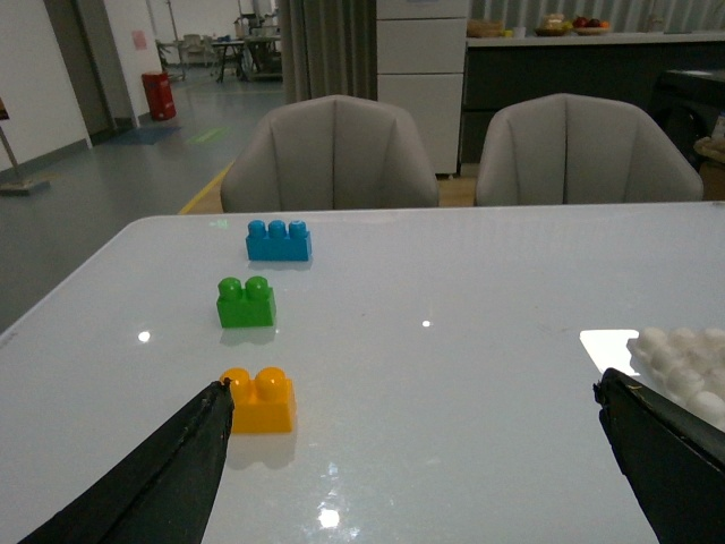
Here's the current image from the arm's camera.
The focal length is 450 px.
Input: Could you estimate how far the yellow block at pixel (258,400) is from the camera? A rough figure will do.
Output: 39 centimeters
Input: Could you estimate how far the spot at (700,430) is from the camera? A rough figure will do.
Output: 8 centimeters
Input: Could you estimate how far the spot at (629,178) is from the camera? A rough figure will do.
Output: 104 centimeters
Input: Could you estimate how far the spot at (535,485) is from the camera? A rough figure will do.
Output: 36 centimeters
Input: Could you estimate how far the spot at (60,362) is from the camera? A rough figure will do.
Output: 51 centimeters
Input: Could you estimate how far the spot at (494,523) is from the camera? A rough figure will do.
Output: 33 centimeters
Input: Please identify which of the spot at (313,141) and the spot at (239,345) is nearest the camera.
Output: the spot at (239,345)
